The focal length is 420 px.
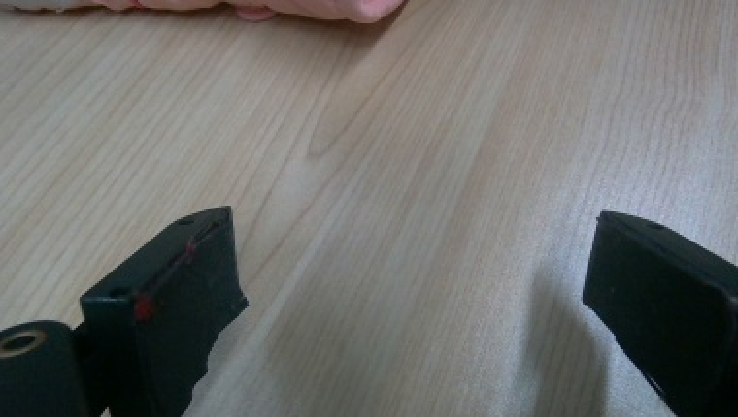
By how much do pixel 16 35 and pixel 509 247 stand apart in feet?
0.708

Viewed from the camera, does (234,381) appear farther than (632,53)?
No

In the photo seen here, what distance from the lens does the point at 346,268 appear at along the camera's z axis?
4.56 inches

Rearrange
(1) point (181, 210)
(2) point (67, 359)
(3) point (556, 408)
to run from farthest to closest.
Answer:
(1) point (181, 210)
(3) point (556, 408)
(2) point (67, 359)

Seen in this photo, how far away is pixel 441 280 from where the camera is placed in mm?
111

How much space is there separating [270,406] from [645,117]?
13.5 cm

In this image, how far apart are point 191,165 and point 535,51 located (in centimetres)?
12.1

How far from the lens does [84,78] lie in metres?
0.164

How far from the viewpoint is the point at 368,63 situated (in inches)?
5.90

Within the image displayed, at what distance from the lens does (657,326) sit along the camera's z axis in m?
0.070

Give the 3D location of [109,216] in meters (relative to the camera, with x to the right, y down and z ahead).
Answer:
(-0.082, 0.002, 0.133)

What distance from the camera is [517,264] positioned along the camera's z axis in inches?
4.37

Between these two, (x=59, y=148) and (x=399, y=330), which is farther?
(x=59, y=148)

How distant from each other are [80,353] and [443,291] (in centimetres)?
7.9

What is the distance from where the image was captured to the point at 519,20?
151 mm

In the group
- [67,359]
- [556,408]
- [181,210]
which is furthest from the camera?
[181,210]

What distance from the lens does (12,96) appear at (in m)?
0.164

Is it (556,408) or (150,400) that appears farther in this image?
(556,408)

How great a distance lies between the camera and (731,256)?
10.6 centimetres

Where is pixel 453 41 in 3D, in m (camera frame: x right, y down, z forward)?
(0.030, -0.059, 0.150)

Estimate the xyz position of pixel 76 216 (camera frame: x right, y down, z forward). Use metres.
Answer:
(-0.093, 0.003, 0.134)

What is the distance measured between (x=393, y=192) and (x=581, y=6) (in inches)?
3.95
